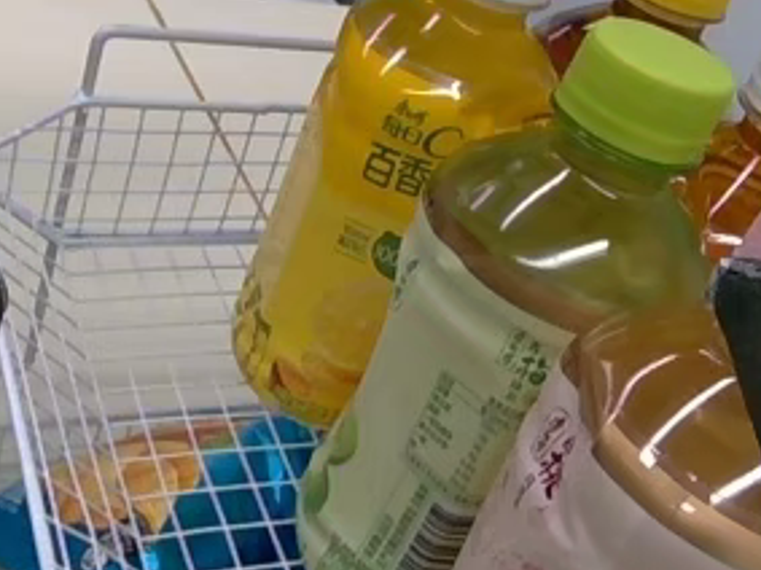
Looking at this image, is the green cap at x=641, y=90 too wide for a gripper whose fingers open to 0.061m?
no
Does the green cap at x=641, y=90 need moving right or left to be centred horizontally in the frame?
left
